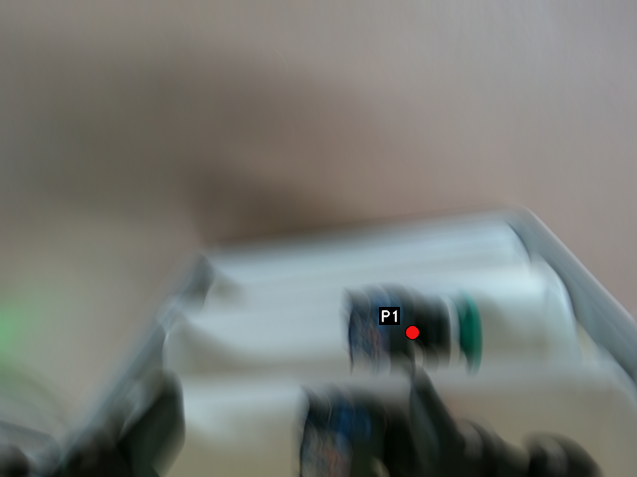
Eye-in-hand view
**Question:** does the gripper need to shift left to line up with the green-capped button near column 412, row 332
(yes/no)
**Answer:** no

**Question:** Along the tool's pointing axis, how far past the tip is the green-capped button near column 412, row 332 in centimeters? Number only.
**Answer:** 6

